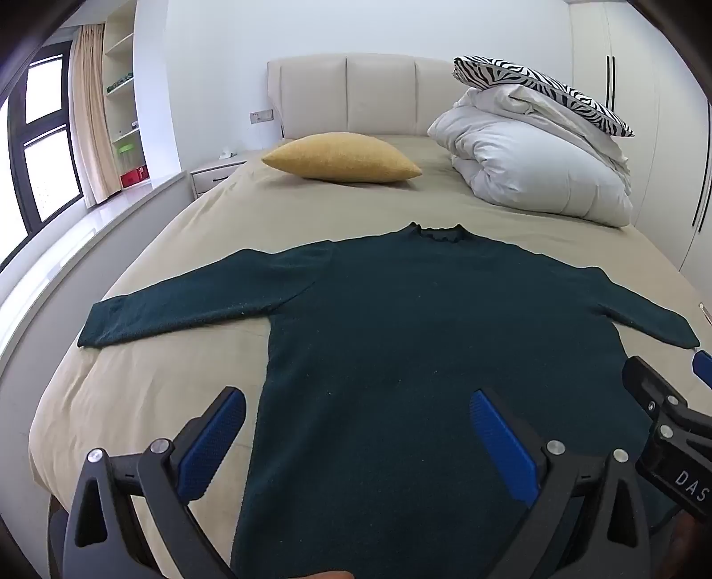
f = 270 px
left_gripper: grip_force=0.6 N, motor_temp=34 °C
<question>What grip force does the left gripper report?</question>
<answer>0.6 N</answer>
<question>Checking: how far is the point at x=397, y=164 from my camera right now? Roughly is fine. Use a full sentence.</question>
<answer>The camera is separated from the point at x=397, y=164 by 610 mm.</answer>
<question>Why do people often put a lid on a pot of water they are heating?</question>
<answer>A lid keeps the heat in, so the water boils sooner.</answer>
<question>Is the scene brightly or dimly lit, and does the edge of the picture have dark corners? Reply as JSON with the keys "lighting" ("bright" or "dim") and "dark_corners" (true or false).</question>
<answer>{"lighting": "bright", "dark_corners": true}</answer>
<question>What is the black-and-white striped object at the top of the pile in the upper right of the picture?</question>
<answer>A zebra-print pillow</answer>
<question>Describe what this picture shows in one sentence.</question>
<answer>A dark green long-sleeved top is spread out on a beige bed in a bedroom, with pillows and folded bedding behind it and black and blue grippers in the foreground.</answer>
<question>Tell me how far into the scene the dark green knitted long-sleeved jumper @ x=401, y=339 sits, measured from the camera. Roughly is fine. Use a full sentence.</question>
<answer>The distance from the camera to the dark green knitted long-sleeved jumper @ x=401, y=339 comes out to 268 mm.</answer>
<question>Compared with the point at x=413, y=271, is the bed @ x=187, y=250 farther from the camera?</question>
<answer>Yes</answer>
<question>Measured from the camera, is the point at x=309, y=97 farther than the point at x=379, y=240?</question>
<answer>Yes</answer>
